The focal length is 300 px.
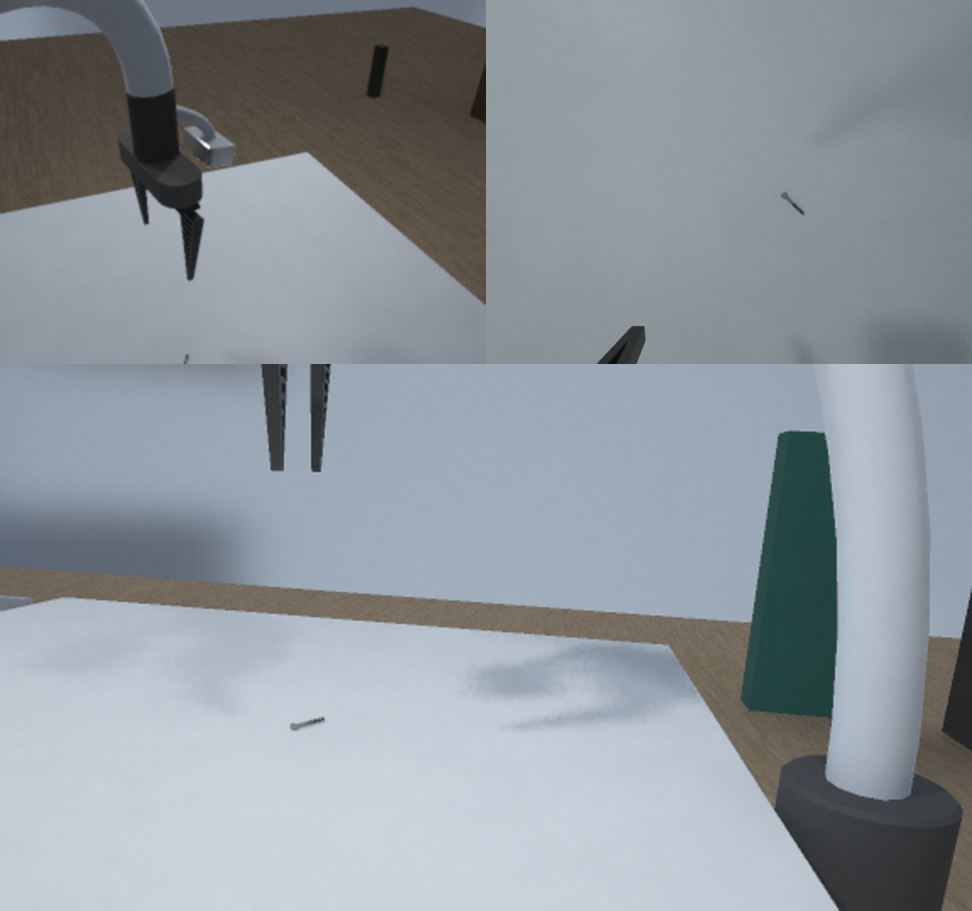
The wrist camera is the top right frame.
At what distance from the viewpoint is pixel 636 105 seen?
251 mm

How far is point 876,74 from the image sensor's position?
0.798ft

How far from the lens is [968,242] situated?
270mm

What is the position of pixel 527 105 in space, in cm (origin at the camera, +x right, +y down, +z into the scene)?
(-17.2, -6.5, 25.2)

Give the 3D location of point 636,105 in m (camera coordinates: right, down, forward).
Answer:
(-0.078, -0.065, 0.251)

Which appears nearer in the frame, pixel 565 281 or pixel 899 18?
pixel 899 18

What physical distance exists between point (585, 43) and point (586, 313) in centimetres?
24.8

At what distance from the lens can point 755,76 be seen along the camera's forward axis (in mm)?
245

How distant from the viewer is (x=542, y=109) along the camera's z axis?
0.828 feet

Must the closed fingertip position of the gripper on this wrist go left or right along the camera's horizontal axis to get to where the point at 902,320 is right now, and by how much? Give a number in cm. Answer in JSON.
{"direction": "right", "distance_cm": 14.2}

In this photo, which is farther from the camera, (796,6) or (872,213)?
(872,213)

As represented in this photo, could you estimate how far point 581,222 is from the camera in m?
0.27

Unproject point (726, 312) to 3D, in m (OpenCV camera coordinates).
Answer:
(-0.002, 0.127, 0.287)

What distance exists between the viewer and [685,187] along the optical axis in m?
0.26

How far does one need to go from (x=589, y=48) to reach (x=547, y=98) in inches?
2.21

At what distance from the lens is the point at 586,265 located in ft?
0.92

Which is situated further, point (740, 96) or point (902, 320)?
point (902, 320)

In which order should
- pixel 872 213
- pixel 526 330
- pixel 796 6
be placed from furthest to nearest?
pixel 526 330, pixel 872 213, pixel 796 6

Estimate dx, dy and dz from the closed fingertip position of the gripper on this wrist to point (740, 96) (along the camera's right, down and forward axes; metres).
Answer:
(-0.017, -0.123, 0.151)

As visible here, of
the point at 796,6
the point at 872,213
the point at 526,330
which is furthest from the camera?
the point at 526,330

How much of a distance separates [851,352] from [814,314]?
0.187 feet

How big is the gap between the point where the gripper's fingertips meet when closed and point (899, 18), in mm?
252

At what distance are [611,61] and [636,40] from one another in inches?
1.07

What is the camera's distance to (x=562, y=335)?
0.964 feet

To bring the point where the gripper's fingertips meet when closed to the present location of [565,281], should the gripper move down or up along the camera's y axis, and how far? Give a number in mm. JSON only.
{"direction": "down", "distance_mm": 44}

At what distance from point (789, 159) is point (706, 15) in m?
0.14

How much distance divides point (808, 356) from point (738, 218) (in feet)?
0.53
